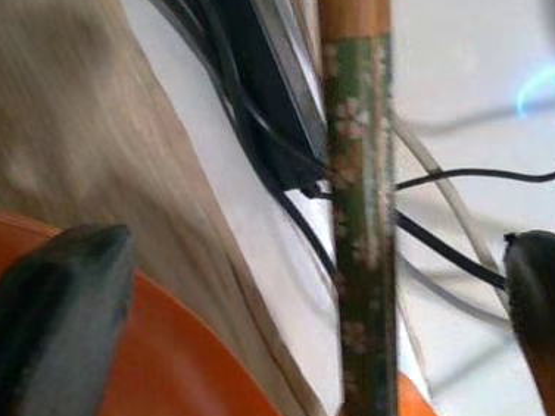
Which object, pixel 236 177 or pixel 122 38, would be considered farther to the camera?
pixel 236 177

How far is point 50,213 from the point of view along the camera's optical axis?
144mm

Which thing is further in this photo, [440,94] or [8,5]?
[440,94]

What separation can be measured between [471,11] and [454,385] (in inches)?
11.07

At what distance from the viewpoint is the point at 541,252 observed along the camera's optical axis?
9.2 cm

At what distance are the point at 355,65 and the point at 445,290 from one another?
38.3 cm

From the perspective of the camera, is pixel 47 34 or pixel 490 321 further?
pixel 490 321

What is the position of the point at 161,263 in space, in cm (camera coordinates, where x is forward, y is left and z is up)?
(18.5, 3.6, -1.8)

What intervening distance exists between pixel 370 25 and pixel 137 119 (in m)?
0.144

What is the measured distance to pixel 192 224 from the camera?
0.695 feet

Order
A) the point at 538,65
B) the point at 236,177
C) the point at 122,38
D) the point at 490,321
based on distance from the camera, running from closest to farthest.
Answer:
the point at 122,38 → the point at 236,177 → the point at 538,65 → the point at 490,321

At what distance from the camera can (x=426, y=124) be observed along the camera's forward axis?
37.0 cm

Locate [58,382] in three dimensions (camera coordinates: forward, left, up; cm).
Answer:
(7.0, 2.6, -2.1)

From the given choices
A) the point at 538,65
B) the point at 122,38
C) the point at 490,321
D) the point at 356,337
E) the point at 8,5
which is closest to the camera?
the point at 356,337

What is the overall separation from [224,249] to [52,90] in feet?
0.325

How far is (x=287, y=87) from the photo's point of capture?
1.014ft

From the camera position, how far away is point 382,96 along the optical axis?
6.6 centimetres

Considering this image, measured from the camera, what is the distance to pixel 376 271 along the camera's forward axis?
0.233 feet

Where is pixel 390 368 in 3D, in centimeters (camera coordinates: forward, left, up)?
(7.7, -1.5, -2.1)

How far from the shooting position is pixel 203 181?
9.09 inches

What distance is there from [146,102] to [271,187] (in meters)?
0.134

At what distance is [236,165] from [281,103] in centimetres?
4.2

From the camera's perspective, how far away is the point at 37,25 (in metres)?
0.155
